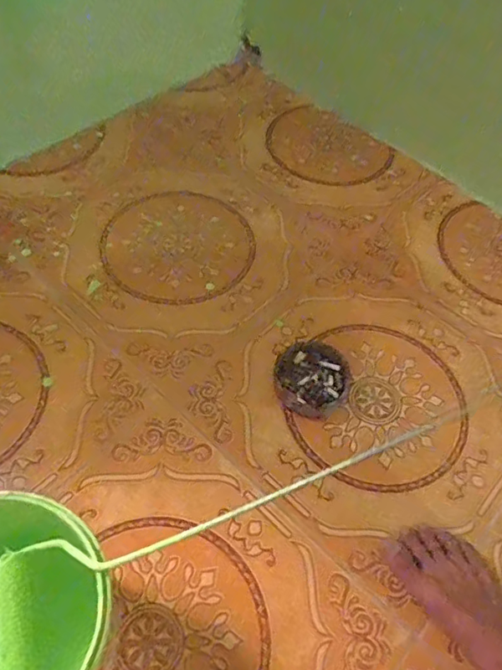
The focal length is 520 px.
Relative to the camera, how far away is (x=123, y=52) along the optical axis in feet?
3.432

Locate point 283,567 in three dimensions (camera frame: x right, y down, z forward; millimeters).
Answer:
(36, 263, 594)

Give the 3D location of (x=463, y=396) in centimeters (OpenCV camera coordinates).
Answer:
(29.8, 8.6, 73.7)

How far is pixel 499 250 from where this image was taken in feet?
2.964

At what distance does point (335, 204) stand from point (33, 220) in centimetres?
52.2

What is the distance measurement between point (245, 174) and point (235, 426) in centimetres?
52.6

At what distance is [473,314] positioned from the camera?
32.41 inches

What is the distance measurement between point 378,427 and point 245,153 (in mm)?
578

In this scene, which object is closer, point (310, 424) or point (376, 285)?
point (310, 424)

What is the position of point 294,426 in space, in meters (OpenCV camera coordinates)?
(0.058, 0.121, 0.690)

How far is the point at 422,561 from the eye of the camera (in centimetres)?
58.9

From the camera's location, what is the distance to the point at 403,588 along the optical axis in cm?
58.7

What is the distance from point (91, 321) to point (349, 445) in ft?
1.337

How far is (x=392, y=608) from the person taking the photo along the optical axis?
1.896 feet

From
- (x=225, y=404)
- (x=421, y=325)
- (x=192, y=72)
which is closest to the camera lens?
(x=225, y=404)

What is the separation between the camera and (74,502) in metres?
0.617

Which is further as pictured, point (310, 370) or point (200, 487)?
point (310, 370)

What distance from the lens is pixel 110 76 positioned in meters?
1.078

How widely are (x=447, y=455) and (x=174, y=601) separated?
0.383m

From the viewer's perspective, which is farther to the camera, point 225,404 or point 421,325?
point 421,325

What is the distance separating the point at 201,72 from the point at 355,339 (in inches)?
28.15

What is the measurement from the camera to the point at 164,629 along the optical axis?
55.1 cm

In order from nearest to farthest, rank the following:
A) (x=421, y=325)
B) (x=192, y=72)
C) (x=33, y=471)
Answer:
(x=33, y=471) → (x=421, y=325) → (x=192, y=72)
